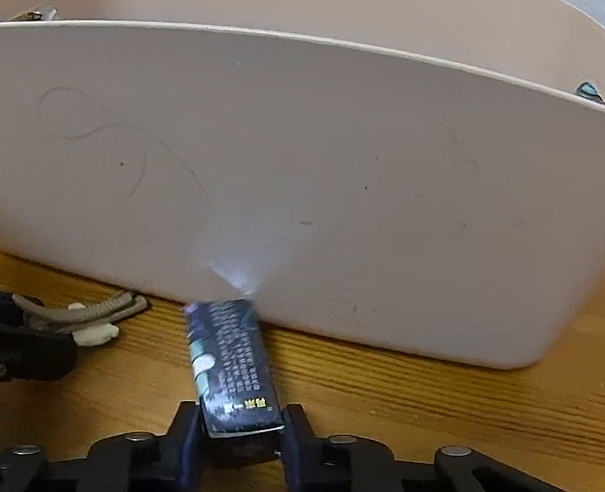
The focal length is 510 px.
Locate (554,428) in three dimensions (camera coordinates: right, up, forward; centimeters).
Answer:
(10.0, -6.7, 17.4)

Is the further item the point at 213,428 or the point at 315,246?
the point at 315,246

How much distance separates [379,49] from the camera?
0.107 m

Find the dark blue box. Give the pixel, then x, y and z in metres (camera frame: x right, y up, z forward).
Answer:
(232, 366), at (-0.019, -0.033, 0.140)

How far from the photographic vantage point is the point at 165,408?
0.165 m

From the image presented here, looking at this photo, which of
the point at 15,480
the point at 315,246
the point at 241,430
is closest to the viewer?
the point at 15,480

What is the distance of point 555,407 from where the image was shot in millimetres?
182

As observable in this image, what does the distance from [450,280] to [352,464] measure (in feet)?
0.263

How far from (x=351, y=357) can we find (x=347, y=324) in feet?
0.069

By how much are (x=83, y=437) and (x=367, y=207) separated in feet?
0.382

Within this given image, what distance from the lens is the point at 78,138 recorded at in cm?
13.9

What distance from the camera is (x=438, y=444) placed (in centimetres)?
16.6

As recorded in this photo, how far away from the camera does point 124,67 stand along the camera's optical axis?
11.9 centimetres

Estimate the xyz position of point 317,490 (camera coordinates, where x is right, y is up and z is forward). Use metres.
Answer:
(0.004, -0.046, 0.091)

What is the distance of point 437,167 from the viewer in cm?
12.5

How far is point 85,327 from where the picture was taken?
7.04 inches

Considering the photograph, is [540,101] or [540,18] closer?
[540,101]

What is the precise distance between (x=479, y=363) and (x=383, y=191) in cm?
8.8
